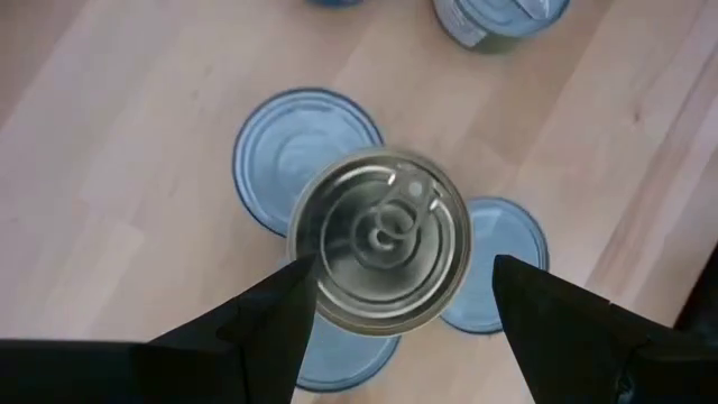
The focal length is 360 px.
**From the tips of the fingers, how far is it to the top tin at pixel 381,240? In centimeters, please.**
5.7 cm

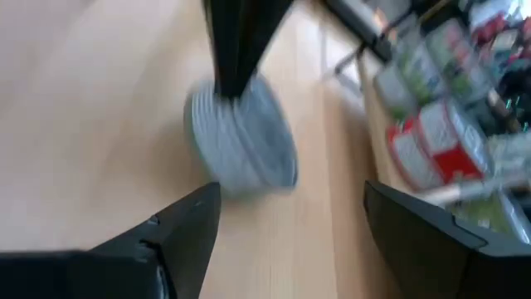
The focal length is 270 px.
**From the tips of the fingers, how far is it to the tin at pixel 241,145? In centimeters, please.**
5.0 cm

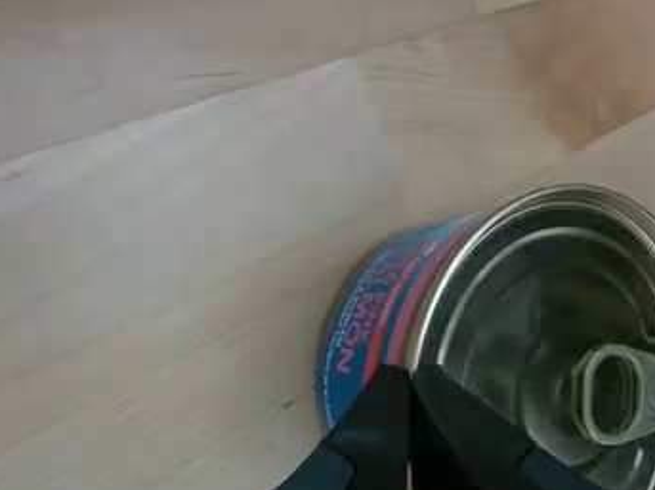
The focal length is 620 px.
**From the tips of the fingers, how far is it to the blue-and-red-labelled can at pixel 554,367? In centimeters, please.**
3.8 cm

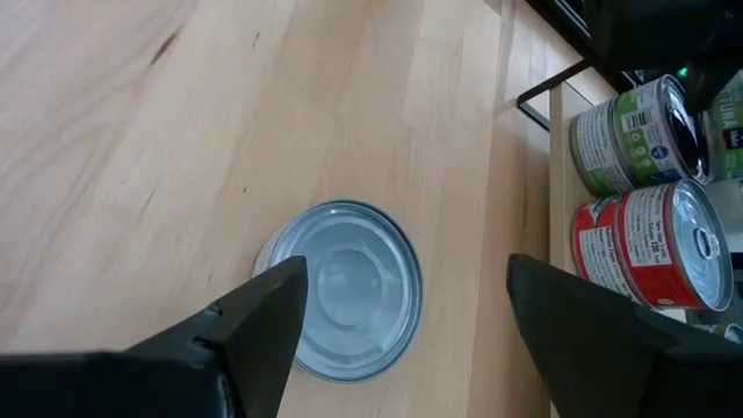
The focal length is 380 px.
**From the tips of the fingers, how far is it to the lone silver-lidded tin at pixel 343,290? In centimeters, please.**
7.6 cm

